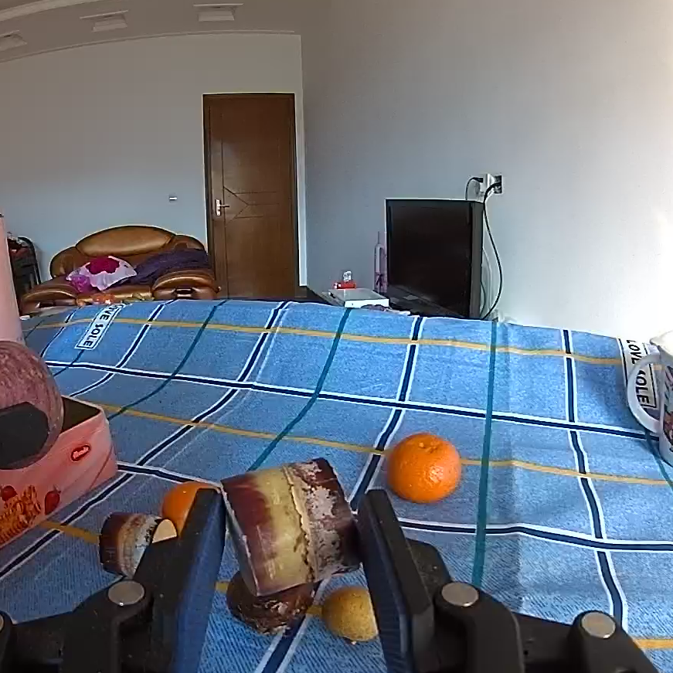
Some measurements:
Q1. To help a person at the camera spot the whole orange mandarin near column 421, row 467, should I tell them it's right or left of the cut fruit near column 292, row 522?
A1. right

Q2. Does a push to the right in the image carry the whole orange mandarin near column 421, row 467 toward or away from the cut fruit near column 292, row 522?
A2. away from

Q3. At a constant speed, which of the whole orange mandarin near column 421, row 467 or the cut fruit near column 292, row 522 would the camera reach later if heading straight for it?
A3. the whole orange mandarin

